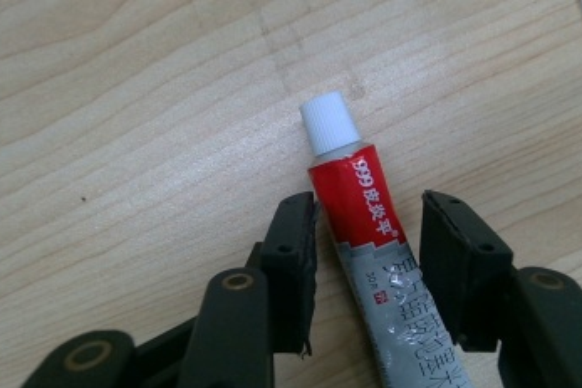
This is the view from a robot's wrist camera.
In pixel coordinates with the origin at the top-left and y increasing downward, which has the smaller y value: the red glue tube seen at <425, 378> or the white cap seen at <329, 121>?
The white cap.
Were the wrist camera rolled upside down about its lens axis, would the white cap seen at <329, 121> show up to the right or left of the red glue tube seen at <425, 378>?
Right.
